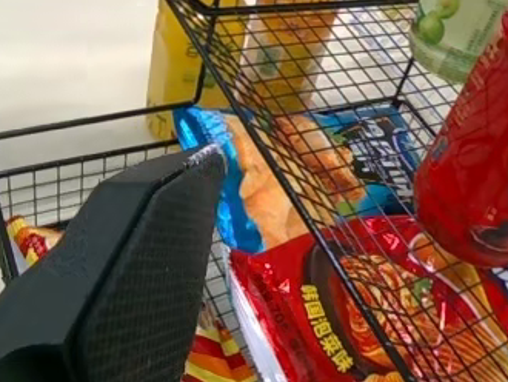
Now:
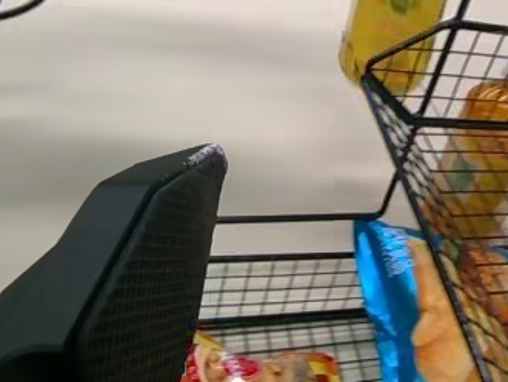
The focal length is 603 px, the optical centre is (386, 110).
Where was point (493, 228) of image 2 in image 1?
[298, 104]
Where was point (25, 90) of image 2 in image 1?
out of view
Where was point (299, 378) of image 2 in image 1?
hidden
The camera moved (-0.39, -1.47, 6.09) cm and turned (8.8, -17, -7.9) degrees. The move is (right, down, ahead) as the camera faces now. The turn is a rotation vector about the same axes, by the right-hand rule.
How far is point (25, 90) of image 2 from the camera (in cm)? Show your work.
In image 1: out of view, so can't triangulate
Depth ≈ 46.5 cm
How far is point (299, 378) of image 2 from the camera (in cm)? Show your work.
In image 1: hidden, so can't triangulate
Depth ≈ 29.4 cm
